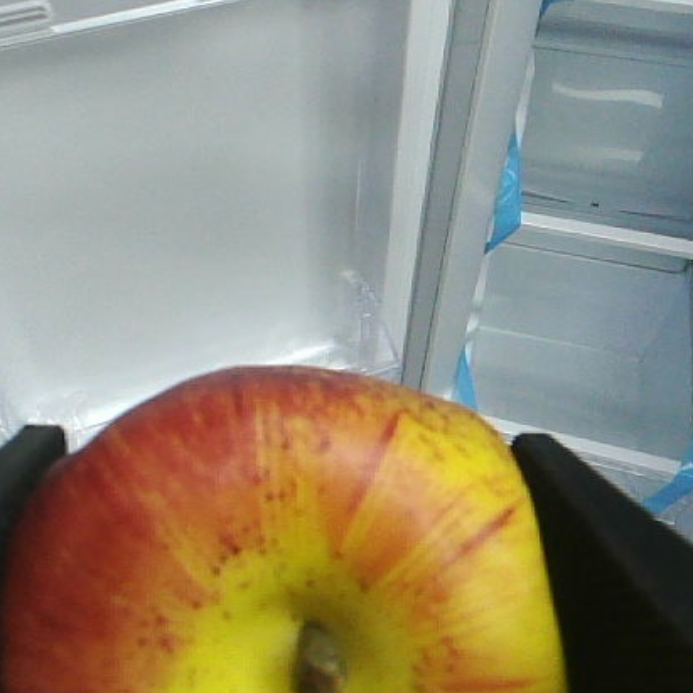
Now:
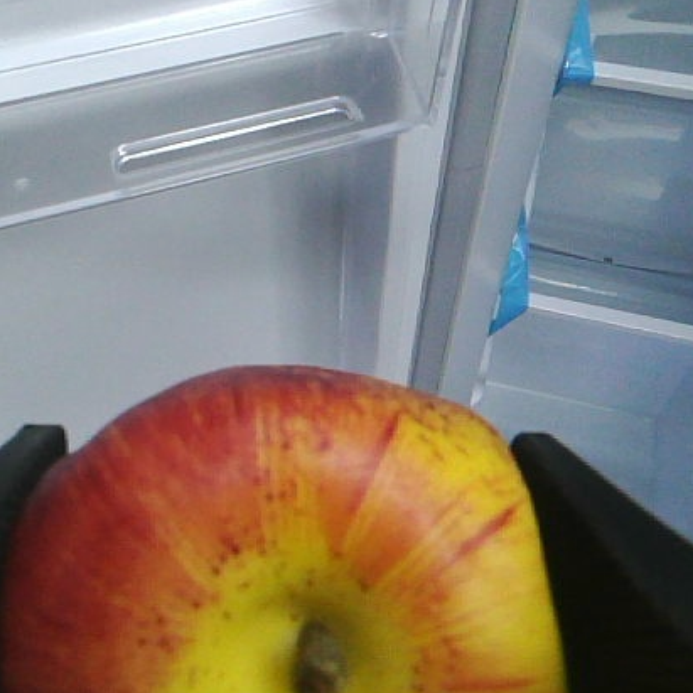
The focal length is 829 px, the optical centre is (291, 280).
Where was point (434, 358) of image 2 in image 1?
[437, 240]
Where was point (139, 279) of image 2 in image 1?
[185, 139]
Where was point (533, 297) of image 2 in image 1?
[525, 216]
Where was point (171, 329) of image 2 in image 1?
[210, 193]
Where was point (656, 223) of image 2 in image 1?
[639, 166]
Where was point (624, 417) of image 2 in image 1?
[612, 356]
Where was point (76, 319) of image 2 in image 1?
[131, 176]
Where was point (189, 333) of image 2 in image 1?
[225, 198]
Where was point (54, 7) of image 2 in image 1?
out of view
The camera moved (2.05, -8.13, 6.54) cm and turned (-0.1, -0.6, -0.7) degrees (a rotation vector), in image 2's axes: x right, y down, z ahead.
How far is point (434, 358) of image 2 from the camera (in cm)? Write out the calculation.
Same point in image 1: (437, 240)
Lens distortion: small
With the camera's turn undone = (437, 240) rotated by (0.1, 0.6, 0.7) degrees = (446, 240)
Disparity in y = 240 - 358 = -118 px
Pixels from centre = 240 - 280 = -40 px
Depth = (focal length × move down - pixels from centre × move ahead) / disparity = (829 × (-8.13) - (-40) × 6.54) / (-118) = (-6739.77 - (-261.6)) / (-118) = -6478.17 / (-118) = 54.9 cm
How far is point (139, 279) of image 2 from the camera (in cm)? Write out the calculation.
Same point in image 1: (185, 139)
Lens distortion: small
With the camera's turn undone = (185, 139) rotated by (0.1, 0.6, 0.7) degrees = (196, 136)
Disparity in y = 136 - 279 = -143 px
Pixels from centre = 136 - 280 = -144 px
Depth = (focal length × move down - pixels from centre × move ahead) / disparity = (829 × (-8.13) - (-144) × 6.54) / (-143) = (-6739.77 - (-941.76)) / (-143) = -5798.01 / (-143) = 40.5 cm
